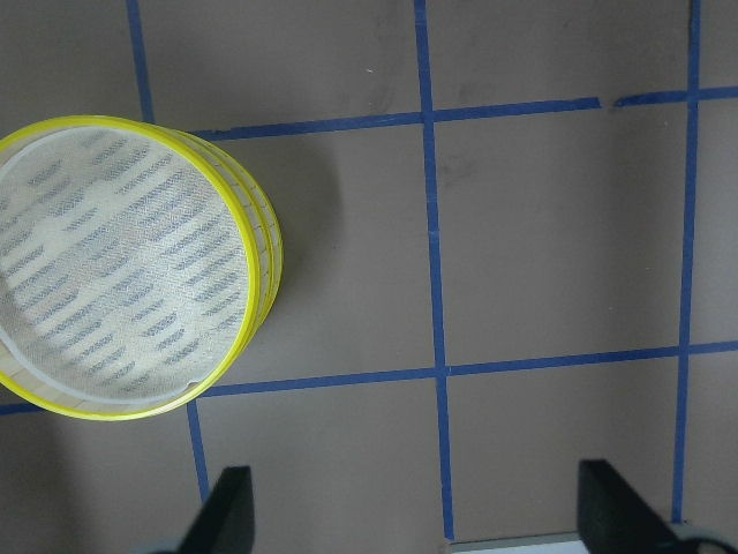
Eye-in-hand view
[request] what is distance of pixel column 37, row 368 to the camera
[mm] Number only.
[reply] 406
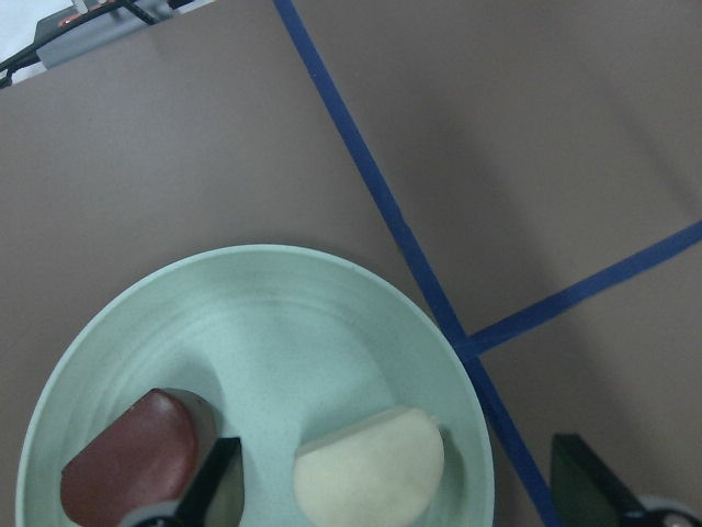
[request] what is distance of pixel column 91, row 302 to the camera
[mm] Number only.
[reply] 256
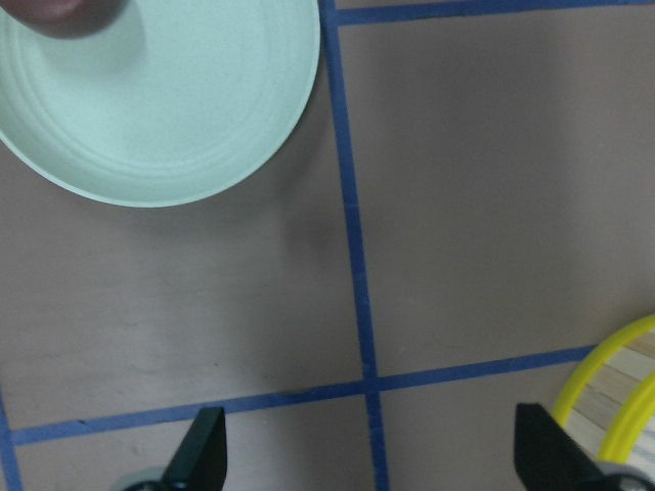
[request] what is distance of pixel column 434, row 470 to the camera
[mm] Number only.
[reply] 329
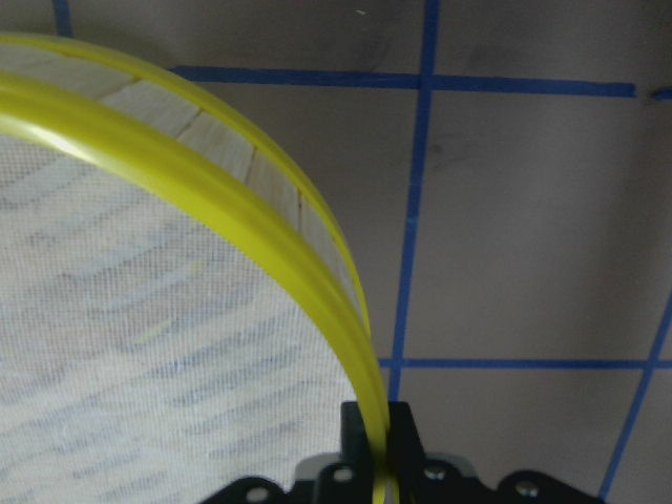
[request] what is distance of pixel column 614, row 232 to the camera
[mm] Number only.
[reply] 390
